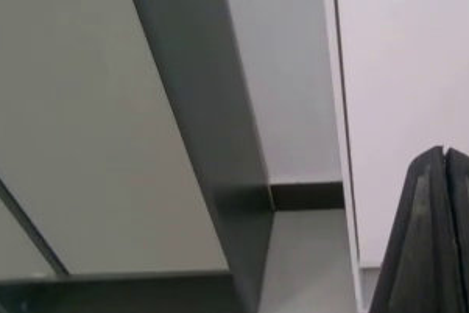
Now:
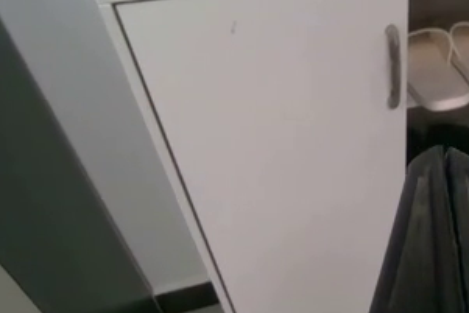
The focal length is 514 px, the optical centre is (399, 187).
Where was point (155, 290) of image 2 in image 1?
[271, 179]
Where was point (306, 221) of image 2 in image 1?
[450, 81]
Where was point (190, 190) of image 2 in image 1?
[345, 6]
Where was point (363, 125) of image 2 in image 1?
out of view
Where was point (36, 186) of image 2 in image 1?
[196, 10]
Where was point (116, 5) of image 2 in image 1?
out of view
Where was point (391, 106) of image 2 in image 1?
out of view
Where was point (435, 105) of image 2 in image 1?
out of view
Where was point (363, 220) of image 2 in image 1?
out of view
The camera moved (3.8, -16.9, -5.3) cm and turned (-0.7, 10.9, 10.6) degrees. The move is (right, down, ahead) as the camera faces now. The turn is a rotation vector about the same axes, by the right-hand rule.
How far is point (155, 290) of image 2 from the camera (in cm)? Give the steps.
In image 1: (271, 179)
Lens distortion: small
Without the rotation = (271, 179) rotated by (0.7, -10.9, -10.6) degrees = (161, 207)
Parallax in y = 207 - 290 = -83 px
Pixels from centre = 207 - 187 = 20 px
Depth = (focal length * move down - pixels from centre * move ahead) / parallax = (514 * (-16.9) - 20 * (-5.3)) / (-83) = (-8686.6 - (-106)) / (-83) = -8580.6 / (-83) = 103.4 cm
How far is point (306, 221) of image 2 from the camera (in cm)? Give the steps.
In image 1: (450, 81)
Lens distortion: small
Without the rotation = (450, 81) rotated by (0.7, -10.9, -10.6) degrees = (331, 76)
Parallax in y = 76 - 221 = -145 px
Pixels from centre = 76 - 187 = -111 px
Depth = (focal length * move down - pixels from centre * move ahead) / parallax = (514 * (-16.9) - (-111) * (-5.3)) / (-145) = (-8686.6 - 588.3) / (-145) = -9274.9 / (-145) = 64.0 cm
